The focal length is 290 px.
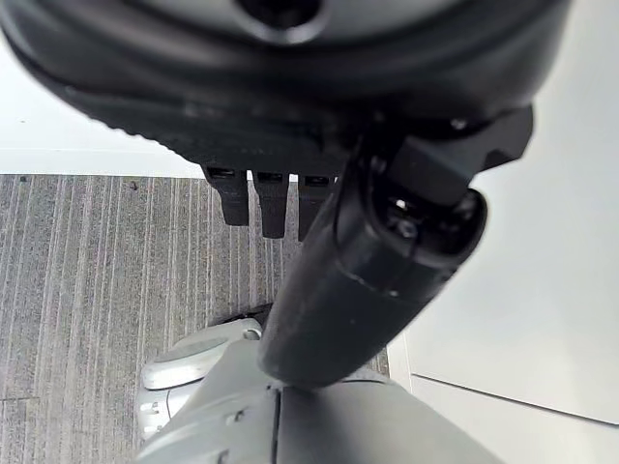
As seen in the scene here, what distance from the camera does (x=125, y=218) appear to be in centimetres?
60.5

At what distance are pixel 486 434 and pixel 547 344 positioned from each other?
0.165 m

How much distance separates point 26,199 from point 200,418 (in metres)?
0.759

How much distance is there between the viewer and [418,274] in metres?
0.050

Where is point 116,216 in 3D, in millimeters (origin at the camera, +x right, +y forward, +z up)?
(-426, 603, 58)

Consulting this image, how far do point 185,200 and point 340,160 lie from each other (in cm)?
64.9

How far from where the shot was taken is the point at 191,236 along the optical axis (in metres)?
0.616

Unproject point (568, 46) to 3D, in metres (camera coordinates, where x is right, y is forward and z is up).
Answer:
(0.186, 0.219, 0.150)

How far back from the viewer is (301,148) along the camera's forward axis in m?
0.062

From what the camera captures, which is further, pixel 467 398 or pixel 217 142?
pixel 467 398

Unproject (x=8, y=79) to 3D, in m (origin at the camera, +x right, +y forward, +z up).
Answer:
(-0.429, 0.384, 0.224)

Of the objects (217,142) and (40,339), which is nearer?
(217,142)

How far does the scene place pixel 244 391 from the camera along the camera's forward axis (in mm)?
105

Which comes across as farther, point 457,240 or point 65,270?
point 65,270

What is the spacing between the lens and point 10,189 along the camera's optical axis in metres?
0.581

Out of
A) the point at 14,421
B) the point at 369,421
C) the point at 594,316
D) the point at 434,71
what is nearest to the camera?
the point at 434,71

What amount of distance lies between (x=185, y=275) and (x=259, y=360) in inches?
22.52

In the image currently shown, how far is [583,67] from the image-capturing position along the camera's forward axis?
0.686ft

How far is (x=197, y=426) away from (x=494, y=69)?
10.9 cm

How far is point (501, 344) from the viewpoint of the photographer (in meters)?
0.314

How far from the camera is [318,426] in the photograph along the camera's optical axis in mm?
71

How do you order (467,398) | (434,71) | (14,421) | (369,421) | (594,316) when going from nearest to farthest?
(434,71)
(369,421)
(594,316)
(467,398)
(14,421)

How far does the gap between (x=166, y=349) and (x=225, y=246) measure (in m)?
0.225
